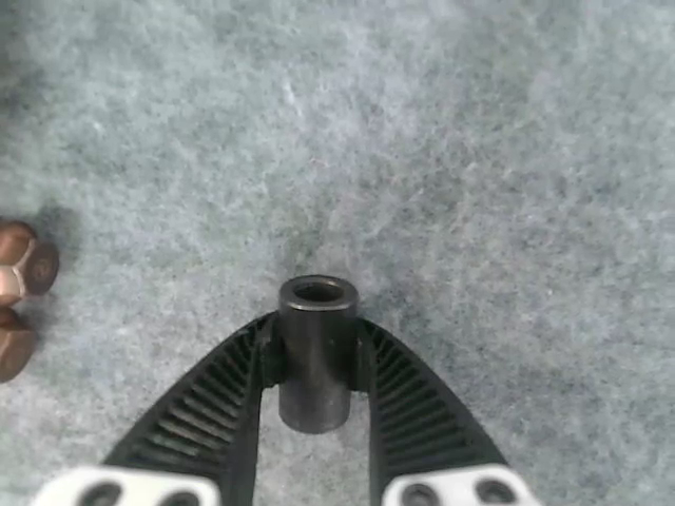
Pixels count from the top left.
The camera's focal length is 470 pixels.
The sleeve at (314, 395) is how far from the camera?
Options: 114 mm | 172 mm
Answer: 114 mm
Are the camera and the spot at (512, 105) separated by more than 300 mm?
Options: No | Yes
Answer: No
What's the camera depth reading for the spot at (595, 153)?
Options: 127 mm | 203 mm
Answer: 127 mm
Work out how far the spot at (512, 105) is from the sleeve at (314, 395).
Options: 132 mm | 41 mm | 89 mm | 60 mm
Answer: 89 mm
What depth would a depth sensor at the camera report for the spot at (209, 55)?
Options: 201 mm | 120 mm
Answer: 120 mm
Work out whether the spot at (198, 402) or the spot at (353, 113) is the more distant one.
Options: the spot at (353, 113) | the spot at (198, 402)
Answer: the spot at (353, 113)
